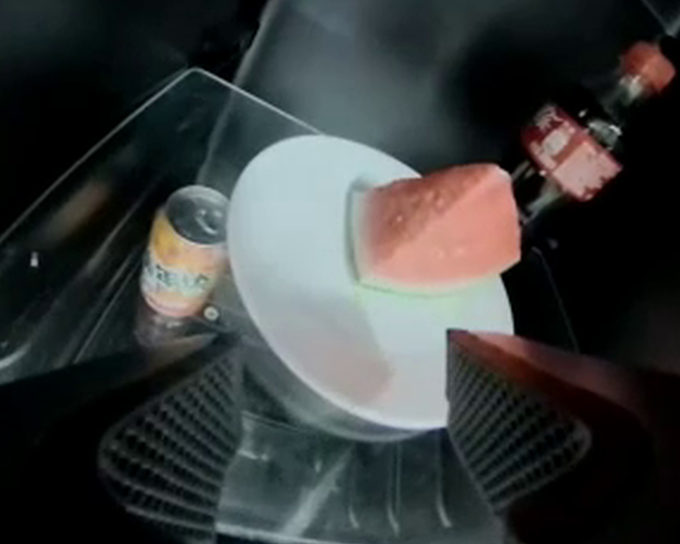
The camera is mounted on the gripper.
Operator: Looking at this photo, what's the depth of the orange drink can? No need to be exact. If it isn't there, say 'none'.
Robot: 10 inches from the camera.
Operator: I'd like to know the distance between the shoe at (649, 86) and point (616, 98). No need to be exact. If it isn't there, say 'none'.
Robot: none
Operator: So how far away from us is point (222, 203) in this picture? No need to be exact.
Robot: Approximately 10 inches.
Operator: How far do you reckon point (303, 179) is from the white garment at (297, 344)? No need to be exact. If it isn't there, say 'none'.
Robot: none
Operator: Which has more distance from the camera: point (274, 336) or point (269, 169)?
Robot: Point (269, 169), it's more distant.
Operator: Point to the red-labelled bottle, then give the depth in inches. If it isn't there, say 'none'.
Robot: (581, 136), 7 inches
